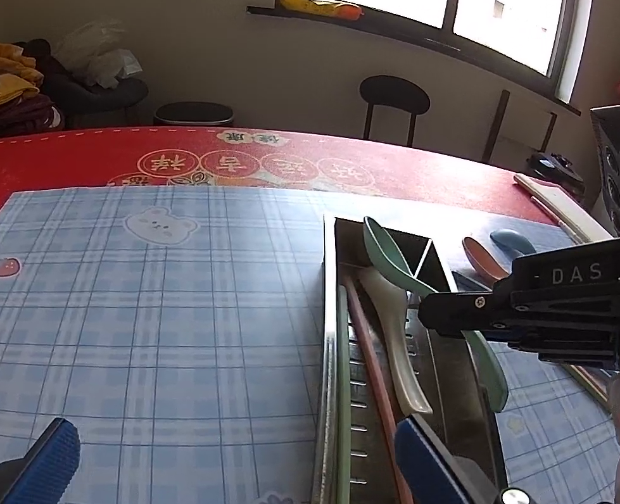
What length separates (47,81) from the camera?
71.7cm

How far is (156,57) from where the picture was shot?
1.039m

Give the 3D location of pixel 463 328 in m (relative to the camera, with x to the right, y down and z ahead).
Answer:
(0.078, 0.035, 0.182)

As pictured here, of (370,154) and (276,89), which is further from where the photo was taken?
(276,89)

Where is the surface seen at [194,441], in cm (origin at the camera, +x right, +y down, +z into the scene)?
(-5.5, 9.4, 17.2)

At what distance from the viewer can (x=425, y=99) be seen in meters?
1.237

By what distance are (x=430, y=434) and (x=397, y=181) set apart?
1.457 feet

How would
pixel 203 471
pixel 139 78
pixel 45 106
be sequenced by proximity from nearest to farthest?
pixel 203 471
pixel 45 106
pixel 139 78

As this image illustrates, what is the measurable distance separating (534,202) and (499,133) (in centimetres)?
107.8

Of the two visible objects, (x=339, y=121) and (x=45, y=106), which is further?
(x=339, y=121)

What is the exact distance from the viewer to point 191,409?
0.186m

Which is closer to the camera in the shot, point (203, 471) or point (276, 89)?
point (203, 471)

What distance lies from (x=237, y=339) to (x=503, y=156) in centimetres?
169.5

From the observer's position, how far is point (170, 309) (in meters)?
0.242

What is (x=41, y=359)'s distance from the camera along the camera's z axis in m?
0.185

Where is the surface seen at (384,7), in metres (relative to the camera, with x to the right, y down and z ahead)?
(0.323, -0.929, 1.255)

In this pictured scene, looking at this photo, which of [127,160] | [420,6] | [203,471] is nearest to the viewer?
[203,471]

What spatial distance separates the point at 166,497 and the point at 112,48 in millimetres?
1068

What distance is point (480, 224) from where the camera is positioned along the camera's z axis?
0.461 m

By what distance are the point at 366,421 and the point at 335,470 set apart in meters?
0.069

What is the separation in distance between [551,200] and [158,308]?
2.164 ft

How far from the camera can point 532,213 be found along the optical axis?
557mm

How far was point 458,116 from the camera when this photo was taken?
55.88 inches
